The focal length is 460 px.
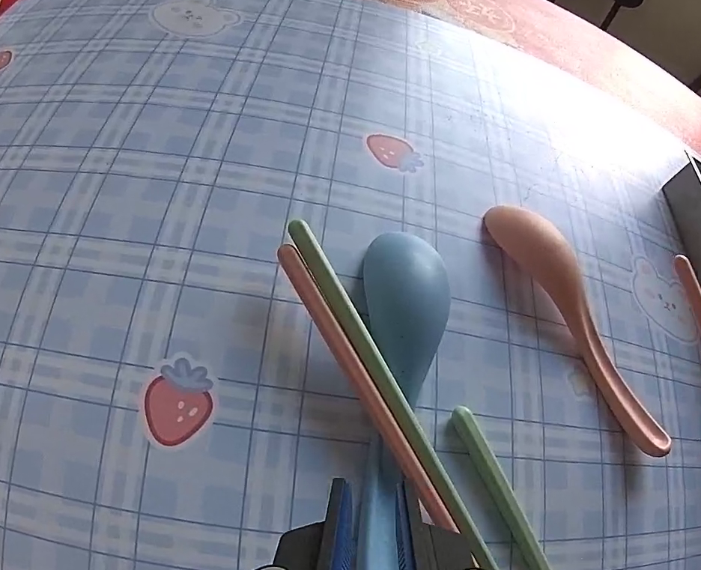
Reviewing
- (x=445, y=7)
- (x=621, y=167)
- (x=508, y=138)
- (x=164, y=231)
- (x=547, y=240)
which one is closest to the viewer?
(x=164, y=231)

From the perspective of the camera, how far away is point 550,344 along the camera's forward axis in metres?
0.197

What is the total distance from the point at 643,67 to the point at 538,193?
41.2cm

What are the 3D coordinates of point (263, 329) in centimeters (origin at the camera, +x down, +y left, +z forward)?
(1.6, 3.2, 16.7)

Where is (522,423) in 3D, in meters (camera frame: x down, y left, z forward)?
(0.055, -0.071, 0.174)

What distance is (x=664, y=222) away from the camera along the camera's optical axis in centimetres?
28.3

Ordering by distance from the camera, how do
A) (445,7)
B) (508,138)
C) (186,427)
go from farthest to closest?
(445,7)
(508,138)
(186,427)

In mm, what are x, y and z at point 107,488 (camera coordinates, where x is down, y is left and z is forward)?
(63, 82, 126)

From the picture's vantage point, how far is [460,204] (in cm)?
22.4

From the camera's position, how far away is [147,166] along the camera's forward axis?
0.191 m

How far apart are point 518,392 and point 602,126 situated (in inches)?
10.34

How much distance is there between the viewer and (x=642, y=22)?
3.273ft

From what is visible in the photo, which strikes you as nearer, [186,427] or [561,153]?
[186,427]

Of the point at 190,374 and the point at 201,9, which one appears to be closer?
the point at 190,374

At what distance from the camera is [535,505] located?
158 millimetres

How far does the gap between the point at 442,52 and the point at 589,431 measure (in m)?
0.268

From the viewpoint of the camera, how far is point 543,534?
0.152 m

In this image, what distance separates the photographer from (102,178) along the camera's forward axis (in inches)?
7.20

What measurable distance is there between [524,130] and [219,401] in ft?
0.811

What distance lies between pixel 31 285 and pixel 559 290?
228 millimetres

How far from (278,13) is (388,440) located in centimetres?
28.4

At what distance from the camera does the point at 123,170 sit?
0.616 ft

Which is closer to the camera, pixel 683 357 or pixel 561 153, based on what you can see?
pixel 683 357
